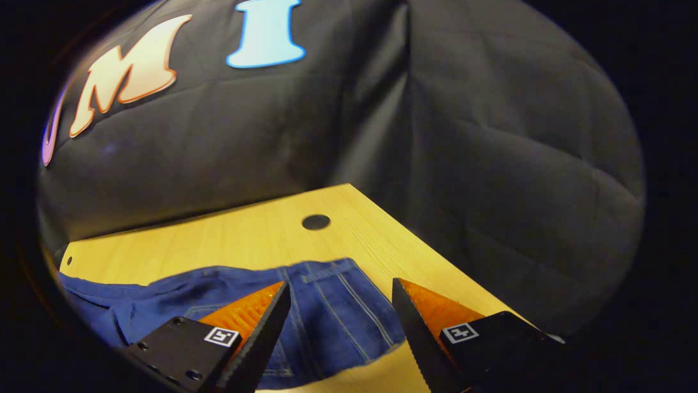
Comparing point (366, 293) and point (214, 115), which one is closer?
point (366, 293)

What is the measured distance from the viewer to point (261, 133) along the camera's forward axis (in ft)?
1.305

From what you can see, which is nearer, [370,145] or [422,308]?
[422,308]

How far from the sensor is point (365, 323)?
0.163m

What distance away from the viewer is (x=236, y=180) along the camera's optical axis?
40.9 centimetres

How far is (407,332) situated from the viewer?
3.79 inches

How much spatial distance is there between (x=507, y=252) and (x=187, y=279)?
31.48 inches

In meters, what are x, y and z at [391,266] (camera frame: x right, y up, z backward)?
(0.060, -0.111, -0.266)

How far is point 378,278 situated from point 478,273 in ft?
1.971

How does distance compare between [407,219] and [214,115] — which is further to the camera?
[407,219]

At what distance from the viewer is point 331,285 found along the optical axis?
0.214 metres

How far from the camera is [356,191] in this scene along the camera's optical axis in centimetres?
53.6

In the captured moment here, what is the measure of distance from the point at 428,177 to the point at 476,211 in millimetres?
228

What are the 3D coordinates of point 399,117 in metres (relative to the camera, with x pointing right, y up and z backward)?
(0.173, 0.300, -0.623)

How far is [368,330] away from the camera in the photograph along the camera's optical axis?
0.155 m

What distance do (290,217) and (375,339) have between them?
0.301 m

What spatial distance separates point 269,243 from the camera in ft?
1.006
